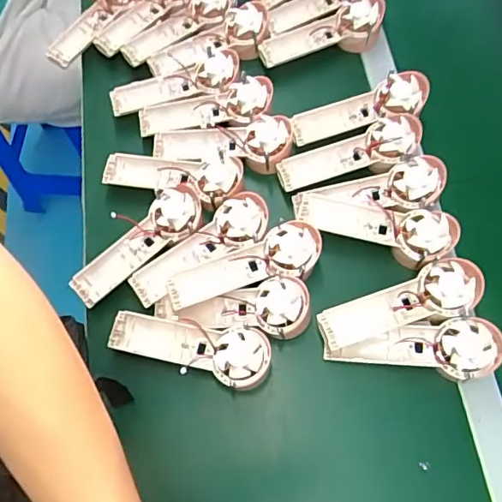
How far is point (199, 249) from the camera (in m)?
0.567
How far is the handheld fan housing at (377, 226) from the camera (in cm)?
57.8
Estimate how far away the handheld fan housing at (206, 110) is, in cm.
65.7
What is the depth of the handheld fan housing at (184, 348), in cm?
53.7
